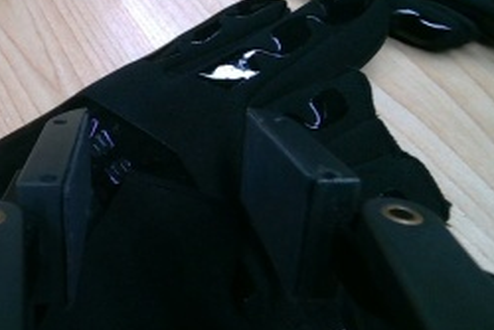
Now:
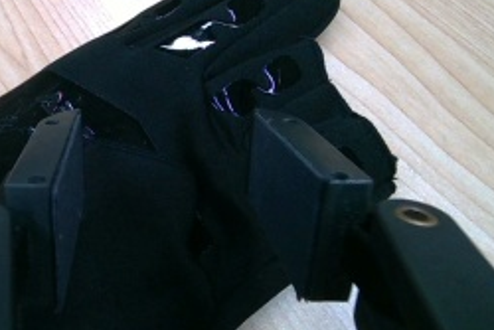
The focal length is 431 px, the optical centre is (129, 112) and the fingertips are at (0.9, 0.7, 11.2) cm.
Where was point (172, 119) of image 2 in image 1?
[212, 153]
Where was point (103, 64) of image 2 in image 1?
[140, 90]
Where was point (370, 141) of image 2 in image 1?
[421, 184]
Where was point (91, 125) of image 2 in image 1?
[128, 156]
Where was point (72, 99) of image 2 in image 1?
[107, 128]
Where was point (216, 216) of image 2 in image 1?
[257, 259]
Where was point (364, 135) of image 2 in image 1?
[415, 177]
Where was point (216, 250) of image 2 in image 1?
[259, 297]
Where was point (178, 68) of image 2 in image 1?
[220, 98]
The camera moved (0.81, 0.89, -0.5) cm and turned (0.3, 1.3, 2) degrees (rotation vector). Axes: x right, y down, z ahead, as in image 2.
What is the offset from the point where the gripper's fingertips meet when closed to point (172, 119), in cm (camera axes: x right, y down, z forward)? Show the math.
In image 1: (212, 153)
Lens distortion: small
Corrected for the turn = (212, 153) rotated by (-0.3, -1.3, -2) degrees = (203, 152)
Shift in y = 152 - 119 = 33 px
Pixels from centre = 152 - 112 = 40 px
Depth = (focal length * move down - pixels from centre * move ahead) / shift = (431 * 0.89 - 40 * (-0.5)) / 33 = (383.59 - (-20)) / 33 = 403.59 / 33 = 12.2 cm
Right of the camera = (x - centre x) * depth / focal length = (172 - 129) * 12.2 / 431 = 1.2 cm
Down from the camera = (y - centre y) * depth / focal length = (119 - 112) * 12.2 / 431 = 0.2 cm
Offset = (right, down, depth) - fingertips = (1.2, 0.2, 12.2) - (0.9, 0.7, 11.2) = (0.3, -0.5, 1.0) cm
If I closed now, would that point be between the fingertips? maybe
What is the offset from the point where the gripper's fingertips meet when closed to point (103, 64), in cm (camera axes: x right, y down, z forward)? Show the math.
In image 1: (140, 90)
Lens distortion: small
Corrected for the turn = (140, 90) rotated by (-0.3, -1.3, -2) degrees = (129, 92)
Shift in y = 92 - 64 = 28 px
Pixels from centre = 92 - 112 = -20 px
Depth = (focal length * move down - pixels from centre * move ahead) / shift = (431 * 0.89 - (-20) * (-0.5)) / 28 = (383.59 - 10) / 28 = 373.59 / 28 = 13.3 cm
Right of the camera = (x - centre x) * depth / focal length = (103 - 129) * 13.3 / 431 = -0.8 cm
Down from the camera = (y - centre y) * depth / focal length = (64 - 112) * 13.3 / 431 = -1.5 cm
Offset = (right, down, depth) - fingertips = (-0.8, -1.5, 13.3) - (0.9, 0.7, 11.2) = (-1.7, -2.2, 2.1) cm
If I closed now, would that point be between the fingertips? no
